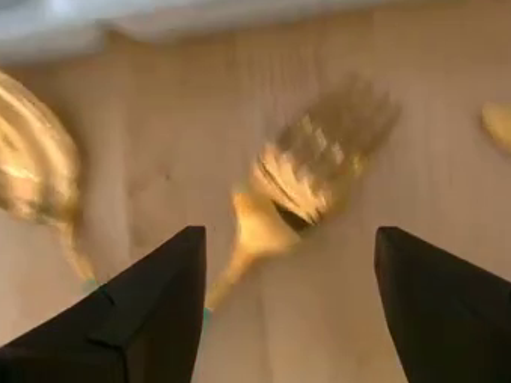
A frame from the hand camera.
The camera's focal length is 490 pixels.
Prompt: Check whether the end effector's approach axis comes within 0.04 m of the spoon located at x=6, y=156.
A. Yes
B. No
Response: B. No

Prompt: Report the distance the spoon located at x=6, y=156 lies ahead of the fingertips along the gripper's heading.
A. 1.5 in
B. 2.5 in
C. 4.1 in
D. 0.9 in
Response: B. 2.5 in

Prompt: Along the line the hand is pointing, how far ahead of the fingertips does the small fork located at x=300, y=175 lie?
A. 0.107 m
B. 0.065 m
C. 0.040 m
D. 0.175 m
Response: C. 0.040 m

